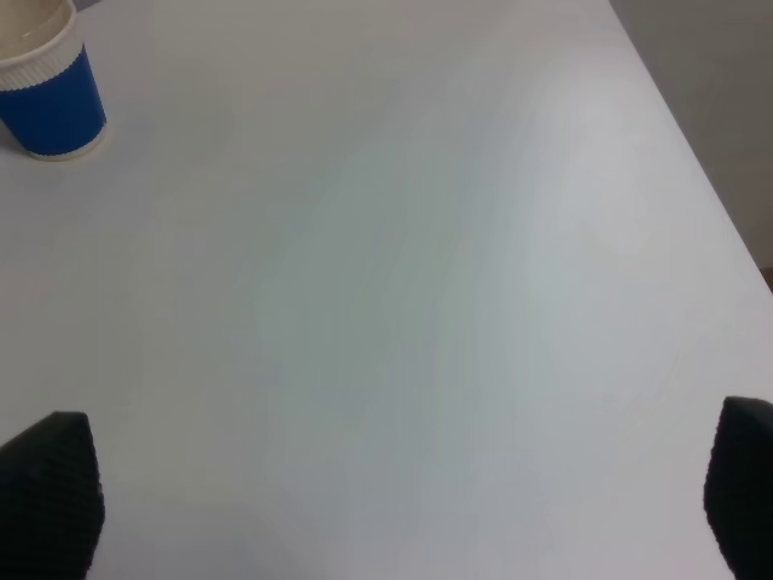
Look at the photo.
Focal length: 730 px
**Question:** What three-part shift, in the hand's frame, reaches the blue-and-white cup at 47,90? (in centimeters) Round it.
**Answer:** 20 cm to the left, then 2 cm up, then 35 cm forward

